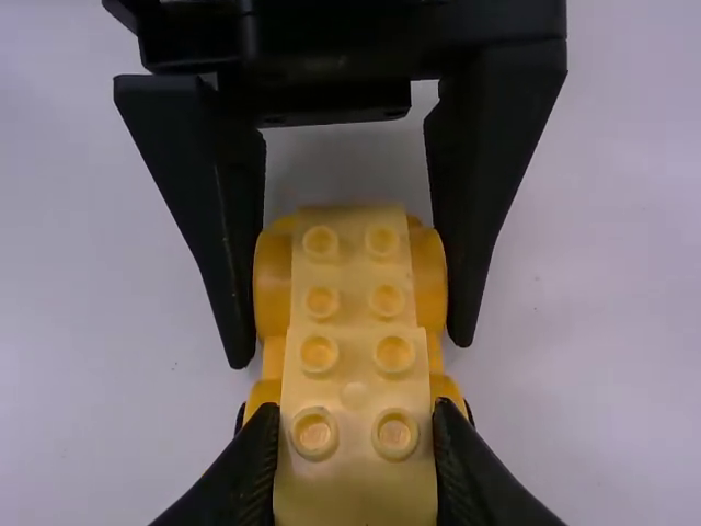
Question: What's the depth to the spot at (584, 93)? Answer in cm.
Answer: 19.4 centimetres

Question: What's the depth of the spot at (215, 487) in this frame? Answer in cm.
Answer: 6.0 centimetres

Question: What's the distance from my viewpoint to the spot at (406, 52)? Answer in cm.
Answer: 8.9 centimetres

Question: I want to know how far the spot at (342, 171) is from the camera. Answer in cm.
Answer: 17.5 centimetres

